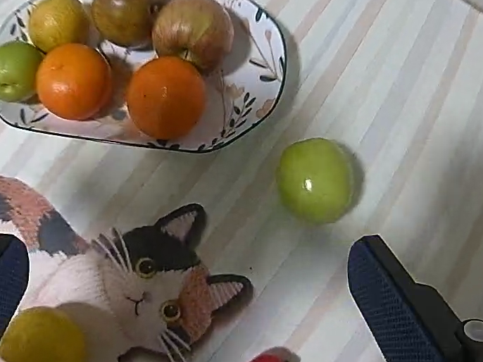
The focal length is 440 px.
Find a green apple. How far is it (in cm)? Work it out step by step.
Position in the image: (316, 170)
Edges: (315, 138), (315, 222)
Size in pixels = 222 - 138 = 84 px
True size ≈ 6.0 cm
Depth = focal length * true size / size in pixels = 440 * 6.0 / 84 = 31.4 cm
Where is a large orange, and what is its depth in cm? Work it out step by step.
Position in the image: (167, 88)
Edges: (147, 134), (184, 61)
Size in pixels = sqrt((184 - 147)^2 + (134 - 61)^2) = 82 px
True size ≈ 6.1 cm
Depth = focal length * true size / size in pixels = 440 * 6.1 / 82 = 32.7 cm
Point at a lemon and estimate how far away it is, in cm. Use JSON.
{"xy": [42, 345], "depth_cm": 25.6}
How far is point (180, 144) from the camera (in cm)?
33.4
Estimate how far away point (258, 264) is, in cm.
31.4
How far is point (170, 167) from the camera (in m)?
0.354
